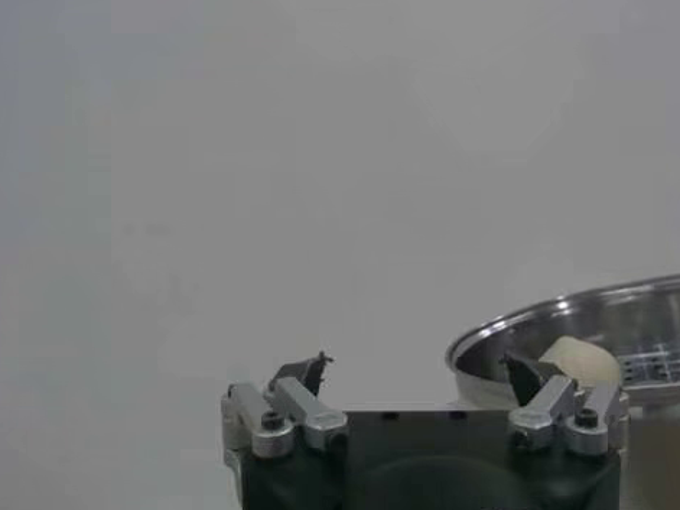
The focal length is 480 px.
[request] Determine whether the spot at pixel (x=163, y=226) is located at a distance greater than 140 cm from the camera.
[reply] no
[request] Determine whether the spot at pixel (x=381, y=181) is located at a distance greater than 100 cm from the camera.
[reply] no
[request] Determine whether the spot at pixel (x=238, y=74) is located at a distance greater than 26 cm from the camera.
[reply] yes
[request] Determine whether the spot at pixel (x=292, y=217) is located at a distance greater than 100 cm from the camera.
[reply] no
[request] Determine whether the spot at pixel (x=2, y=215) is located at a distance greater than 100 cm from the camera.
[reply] no
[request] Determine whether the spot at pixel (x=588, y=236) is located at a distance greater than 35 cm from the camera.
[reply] yes
